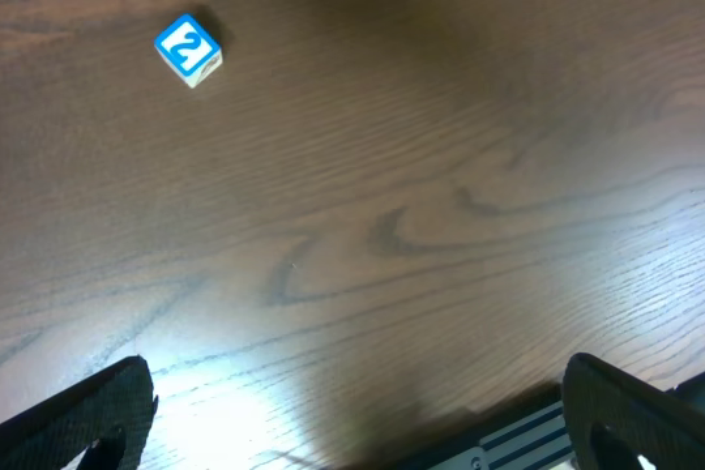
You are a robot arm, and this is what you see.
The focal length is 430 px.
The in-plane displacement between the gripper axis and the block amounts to 10 cm left and 7 cm up.
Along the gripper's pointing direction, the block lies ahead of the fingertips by 22 cm.
